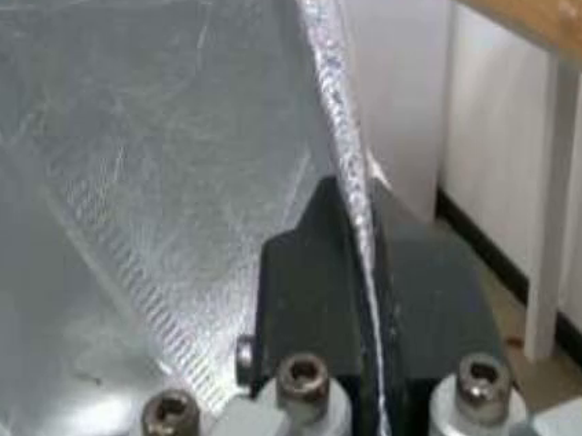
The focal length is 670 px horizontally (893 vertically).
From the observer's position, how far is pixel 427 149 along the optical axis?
162.2 cm

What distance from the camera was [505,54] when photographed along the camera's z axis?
1398 millimetres

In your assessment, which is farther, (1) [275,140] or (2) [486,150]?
(2) [486,150]

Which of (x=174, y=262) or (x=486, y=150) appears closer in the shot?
(x=174, y=262)

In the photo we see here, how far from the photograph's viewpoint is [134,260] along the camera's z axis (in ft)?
0.72

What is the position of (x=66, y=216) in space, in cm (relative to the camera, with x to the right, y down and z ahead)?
(-7.4, 0.0, 22.1)

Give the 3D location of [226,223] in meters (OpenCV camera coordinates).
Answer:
(-0.020, 0.001, 0.210)

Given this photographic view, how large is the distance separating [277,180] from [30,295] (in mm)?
101

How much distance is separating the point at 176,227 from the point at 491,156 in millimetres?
1379

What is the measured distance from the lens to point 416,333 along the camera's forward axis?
4.09 inches

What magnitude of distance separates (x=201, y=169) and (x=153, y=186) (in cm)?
1.7

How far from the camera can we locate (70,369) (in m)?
0.25

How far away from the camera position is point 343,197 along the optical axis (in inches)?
5.04

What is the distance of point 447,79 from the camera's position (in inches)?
62.87

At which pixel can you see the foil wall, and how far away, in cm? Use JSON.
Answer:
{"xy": [158, 52], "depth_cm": 20.3}

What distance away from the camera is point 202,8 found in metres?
0.20

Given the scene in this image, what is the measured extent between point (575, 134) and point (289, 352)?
1.24 meters

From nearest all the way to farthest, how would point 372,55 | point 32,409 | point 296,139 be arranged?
point 296,139
point 32,409
point 372,55
